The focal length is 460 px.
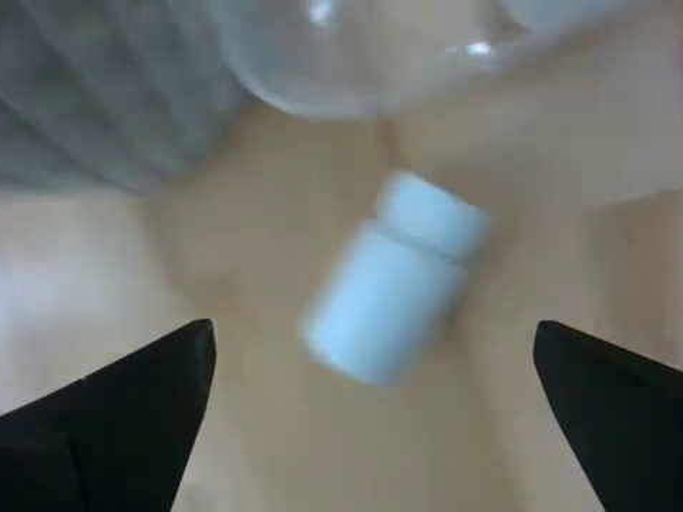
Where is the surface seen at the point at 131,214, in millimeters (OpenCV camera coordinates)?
(-107, -21, 232)

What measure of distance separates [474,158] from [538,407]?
0.366 ft

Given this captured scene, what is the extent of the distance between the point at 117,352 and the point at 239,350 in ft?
0.240

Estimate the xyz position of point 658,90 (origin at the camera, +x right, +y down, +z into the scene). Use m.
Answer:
(0.120, -0.063, 0.174)

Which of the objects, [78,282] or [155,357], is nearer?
[155,357]

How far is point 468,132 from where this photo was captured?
0.632 feet

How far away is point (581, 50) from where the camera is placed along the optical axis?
0.178 meters

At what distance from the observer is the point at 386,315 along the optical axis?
0.535 ft

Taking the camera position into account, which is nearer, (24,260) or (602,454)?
(602,454)

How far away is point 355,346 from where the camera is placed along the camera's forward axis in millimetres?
165

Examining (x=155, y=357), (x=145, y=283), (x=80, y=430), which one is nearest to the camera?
(x=80, y=430)

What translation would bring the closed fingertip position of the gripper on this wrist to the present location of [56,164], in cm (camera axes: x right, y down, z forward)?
(-9.3, -4.7, 2.4)

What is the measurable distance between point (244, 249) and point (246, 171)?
0.123ft

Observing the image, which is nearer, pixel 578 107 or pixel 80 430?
pixel 80 430

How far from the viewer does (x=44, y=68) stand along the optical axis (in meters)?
0.106

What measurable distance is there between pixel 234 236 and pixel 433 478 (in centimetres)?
14.9

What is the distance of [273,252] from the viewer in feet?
0.720

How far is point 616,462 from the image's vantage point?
0.265 feet

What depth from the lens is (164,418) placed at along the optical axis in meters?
0.080

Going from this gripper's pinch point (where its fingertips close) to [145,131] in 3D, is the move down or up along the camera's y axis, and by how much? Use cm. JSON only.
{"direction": "up", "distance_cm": 6.0}

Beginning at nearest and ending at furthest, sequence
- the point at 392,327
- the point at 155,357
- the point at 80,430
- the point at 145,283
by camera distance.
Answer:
the point at 80,430
the point at 155,357
the point at 392,327
the point at 145,283

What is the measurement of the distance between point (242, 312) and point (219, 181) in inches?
2.54

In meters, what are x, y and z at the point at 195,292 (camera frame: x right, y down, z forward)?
(-0.074, 0.018, 0.232)

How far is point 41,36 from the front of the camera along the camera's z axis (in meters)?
0.100

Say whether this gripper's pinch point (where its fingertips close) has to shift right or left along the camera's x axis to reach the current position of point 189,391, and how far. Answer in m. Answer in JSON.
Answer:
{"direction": "left", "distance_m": 0.038}

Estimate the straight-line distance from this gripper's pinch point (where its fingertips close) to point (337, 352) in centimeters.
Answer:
5.9

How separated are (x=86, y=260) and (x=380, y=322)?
172mm
